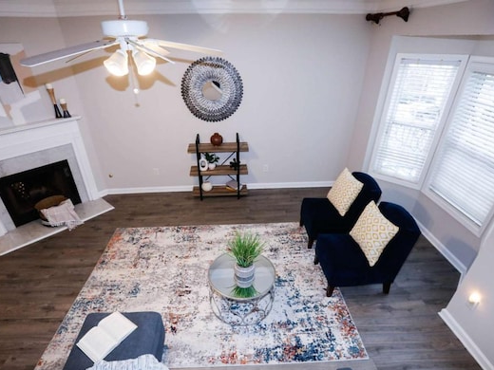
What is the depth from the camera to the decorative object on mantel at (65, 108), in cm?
416.8
